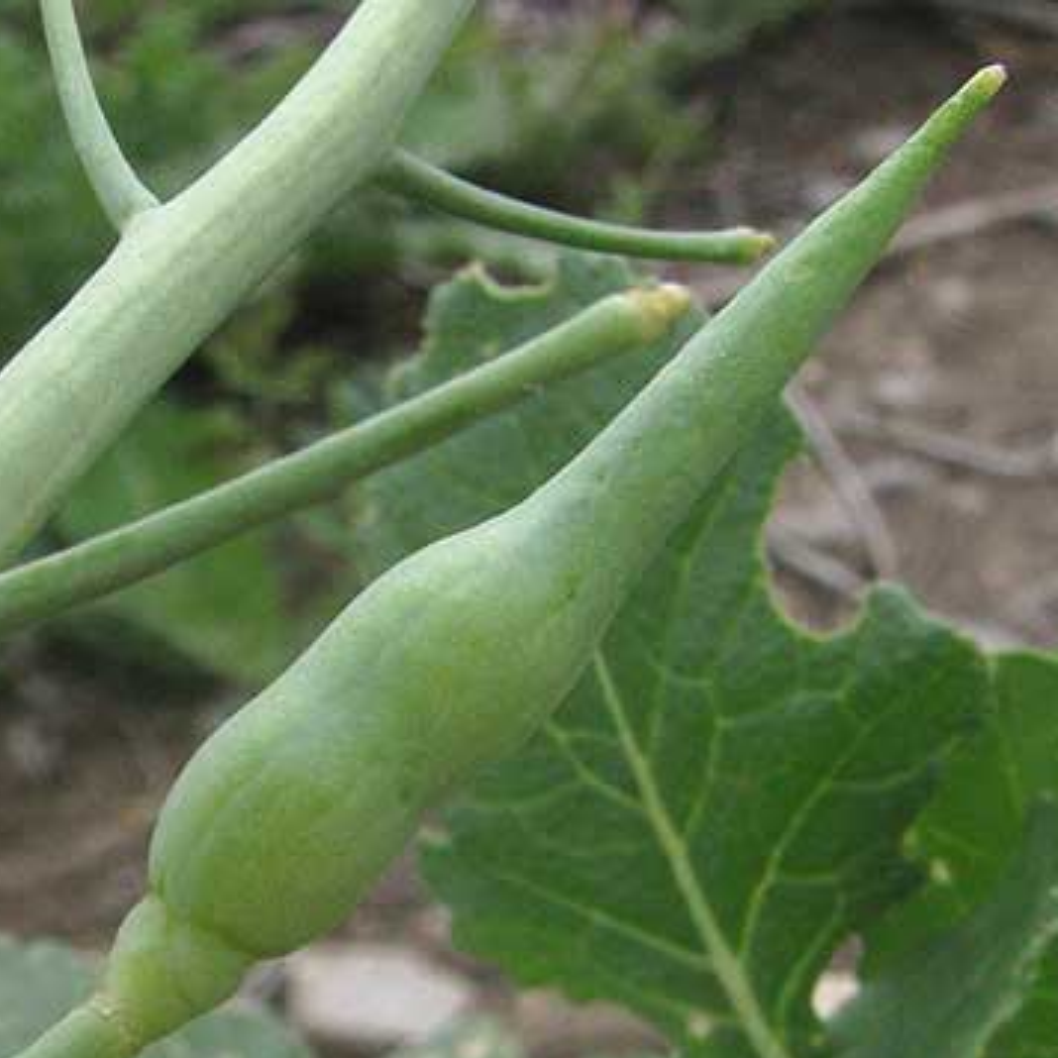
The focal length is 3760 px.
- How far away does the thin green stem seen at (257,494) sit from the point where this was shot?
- 0.13 meters
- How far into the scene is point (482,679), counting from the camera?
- 0.13 meters
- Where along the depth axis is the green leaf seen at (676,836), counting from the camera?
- 0.19 meters
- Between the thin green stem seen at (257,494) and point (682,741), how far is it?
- 0.06 meters
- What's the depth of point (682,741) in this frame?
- 0.19 meters
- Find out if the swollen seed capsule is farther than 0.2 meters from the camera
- no
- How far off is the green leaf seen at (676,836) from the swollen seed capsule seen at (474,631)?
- 0.06 meters
